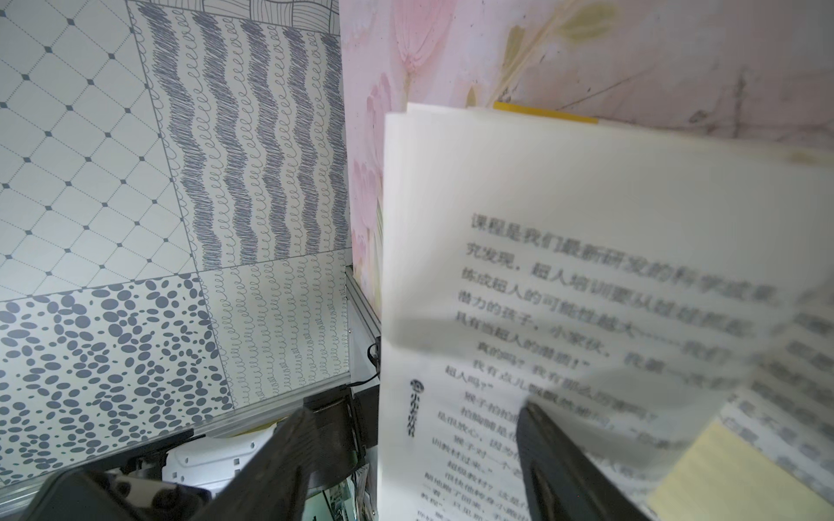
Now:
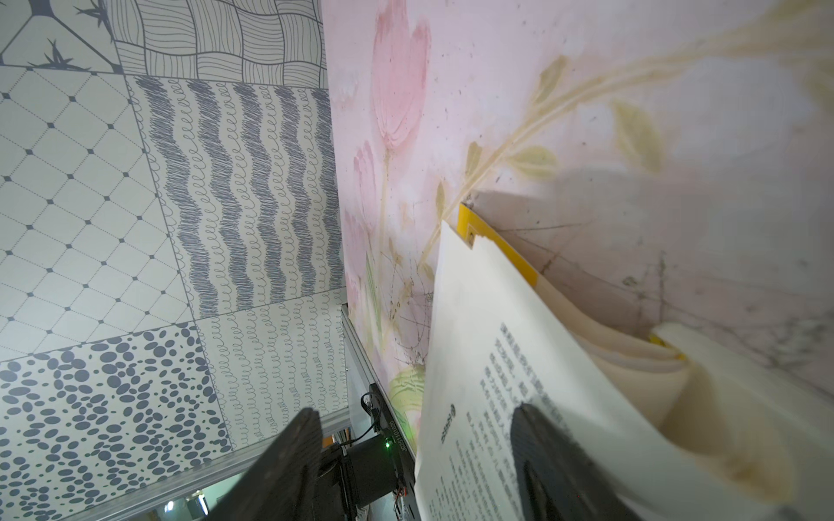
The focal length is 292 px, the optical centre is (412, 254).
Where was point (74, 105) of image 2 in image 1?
[72, 29]
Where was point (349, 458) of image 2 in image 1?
[357, 399]
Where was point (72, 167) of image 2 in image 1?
[71, 98]
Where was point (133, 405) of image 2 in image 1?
[135, 356]
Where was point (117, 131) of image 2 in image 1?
[118, 62]
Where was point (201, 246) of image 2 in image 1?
[205, 194]
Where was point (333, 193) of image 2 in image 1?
[340, 148]
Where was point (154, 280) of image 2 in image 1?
[156, 226]
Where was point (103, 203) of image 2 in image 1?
[104, 140]
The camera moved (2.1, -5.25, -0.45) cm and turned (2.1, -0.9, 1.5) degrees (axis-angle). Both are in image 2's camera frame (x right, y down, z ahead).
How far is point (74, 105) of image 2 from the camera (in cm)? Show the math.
Same point in image 1: (72, 29)
Lens distortion: small, but non-square pixels can throw off triangulation
Depth by eye ~ 37.1 cm
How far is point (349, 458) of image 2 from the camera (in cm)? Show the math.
Same point in image 1: (357, 399)
Lens distortion: small, but non-square pixels can throw off triangulation
Depth by eye ~ 37.1 cm
